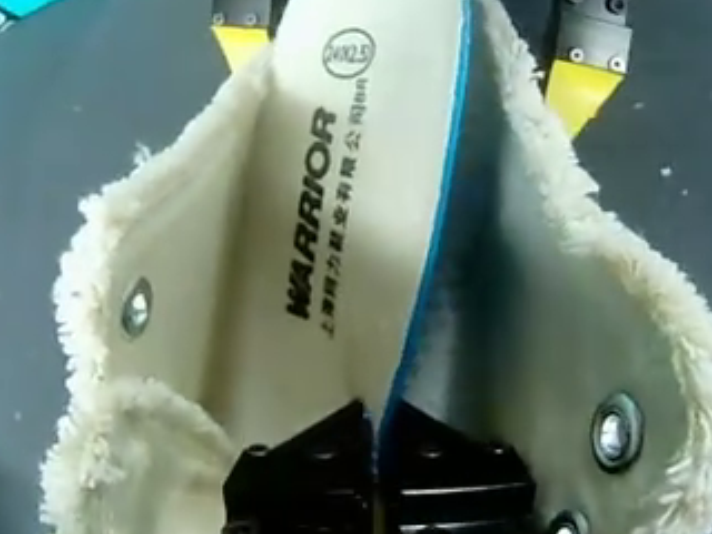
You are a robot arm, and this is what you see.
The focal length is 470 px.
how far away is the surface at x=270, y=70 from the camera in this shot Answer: 119 millimeters.
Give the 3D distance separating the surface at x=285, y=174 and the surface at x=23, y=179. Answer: 197 millimeters.
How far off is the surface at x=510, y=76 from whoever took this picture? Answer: 98 millimeters.
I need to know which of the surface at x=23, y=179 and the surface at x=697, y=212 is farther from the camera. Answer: The surface at x=23, y=179.
